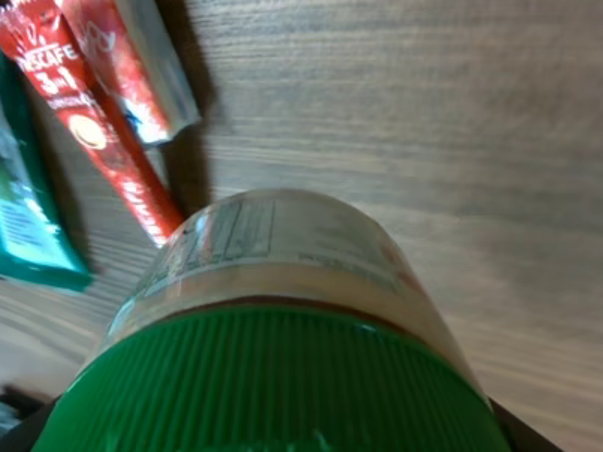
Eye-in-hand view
- What distance separates point (x=32, y=132) from the camera (metres)? Just the number.
= 0.257
- What is the true 3D distance from point (x=573, y=336) to point (x=410, y=29) (metres)? Just the number.
= 0.125
- ok so point (x=365, y=210) and point (x=407, y=59), which one is further away from the camera in this shot
= point (x=365, y=210)
- Point (x=190, y=295) — depth (metres)? Just the number.
= 0.070
- Relative to the camera, is point (x=410, y=29) farther off than point (x=573, y=336)?
= nope
- Tell me how far into the scene point (x=531, y=247) sits, measured from the camera. Give it in metres. Just the number.
= 0.173
- need distance point (x=365, y=210) to point (x=32, y=132)
Give it in metres. Just the number.
= 0.190
